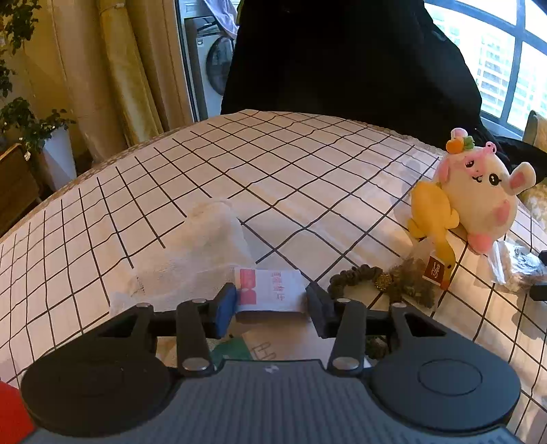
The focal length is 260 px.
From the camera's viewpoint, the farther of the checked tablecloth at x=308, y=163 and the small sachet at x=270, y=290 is the checked tablecloth.
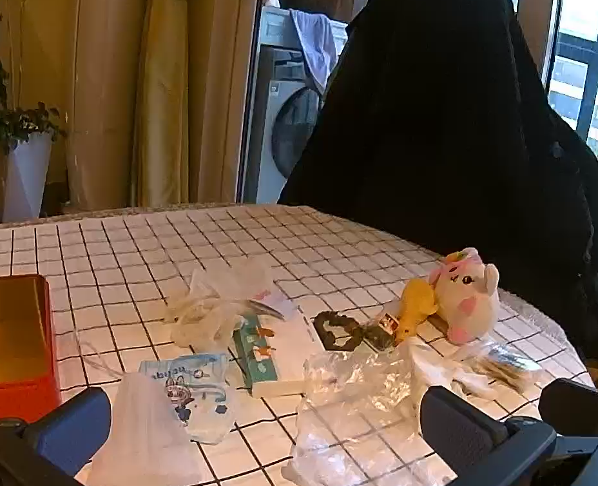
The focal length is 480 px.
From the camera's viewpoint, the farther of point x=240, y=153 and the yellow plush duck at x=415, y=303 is point x=240, y=153.
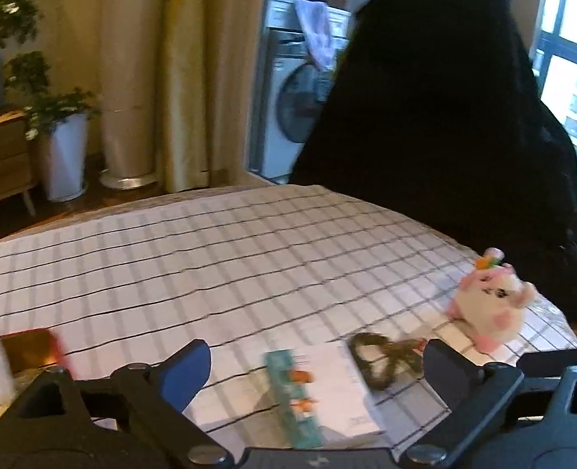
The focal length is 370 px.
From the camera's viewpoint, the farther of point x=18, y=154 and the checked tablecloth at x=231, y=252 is point x=18, y=154.
